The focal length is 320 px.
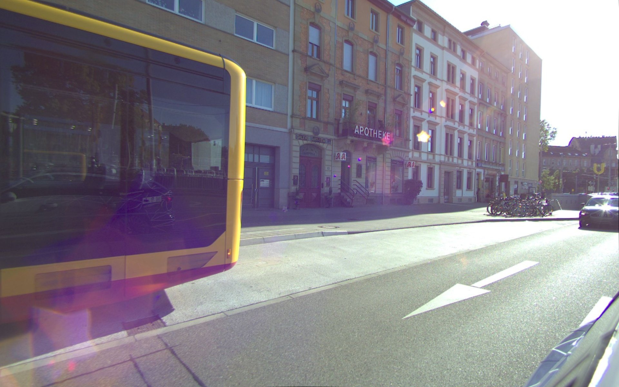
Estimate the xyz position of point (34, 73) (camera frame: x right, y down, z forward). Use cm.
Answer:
(-256, -106, 303)

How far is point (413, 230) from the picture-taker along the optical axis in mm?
10781

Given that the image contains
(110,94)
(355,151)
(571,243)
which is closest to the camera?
(110,94)

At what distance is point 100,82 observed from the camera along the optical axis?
10.9 ft

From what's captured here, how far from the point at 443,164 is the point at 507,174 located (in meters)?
15.3

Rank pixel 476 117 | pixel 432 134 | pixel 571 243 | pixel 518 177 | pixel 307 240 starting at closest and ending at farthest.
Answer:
pixel 307 240 < pixel 571 243 < pixel 432 134 < pixel 476 117 < pixel 518 177

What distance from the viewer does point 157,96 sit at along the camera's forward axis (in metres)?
3.77

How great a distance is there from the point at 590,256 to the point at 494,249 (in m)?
1.91

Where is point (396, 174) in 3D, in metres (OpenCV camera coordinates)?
(7.82, -1.28, 27.38)

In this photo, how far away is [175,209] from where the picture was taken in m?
3.89

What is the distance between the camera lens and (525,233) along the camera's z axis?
11.3 meters

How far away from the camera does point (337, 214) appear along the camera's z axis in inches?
622

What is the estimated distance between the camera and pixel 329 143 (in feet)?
69.1

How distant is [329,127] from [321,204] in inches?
194

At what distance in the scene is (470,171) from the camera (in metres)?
36.4

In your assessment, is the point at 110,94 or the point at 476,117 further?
the point at 476,117

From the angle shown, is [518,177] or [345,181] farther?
[518,177]

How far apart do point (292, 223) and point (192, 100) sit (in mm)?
7668

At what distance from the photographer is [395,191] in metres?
26.1

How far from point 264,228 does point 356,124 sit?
1386 centimetres

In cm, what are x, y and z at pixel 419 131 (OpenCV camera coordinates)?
(1031, -507, 2885)

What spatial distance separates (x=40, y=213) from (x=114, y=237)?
2.26 feet

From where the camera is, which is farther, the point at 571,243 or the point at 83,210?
the point at 571,243
